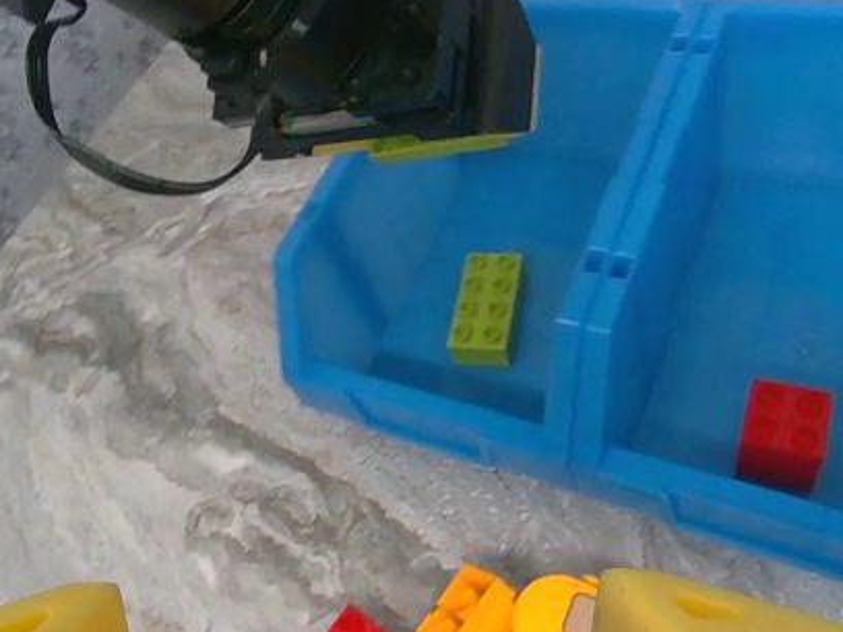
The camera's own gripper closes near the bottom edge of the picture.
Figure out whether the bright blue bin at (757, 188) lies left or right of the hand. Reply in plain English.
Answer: Compared with the jaws, the bright blue bin at (757, 188) is off to the right.
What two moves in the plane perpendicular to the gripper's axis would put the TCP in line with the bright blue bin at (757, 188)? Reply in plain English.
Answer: In the gripper's frame, pointing the fingers straight at the bright blue bin at (757, 188) calls for a shift of 229 mm right and 59 mm down.
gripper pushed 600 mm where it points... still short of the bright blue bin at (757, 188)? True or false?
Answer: False.
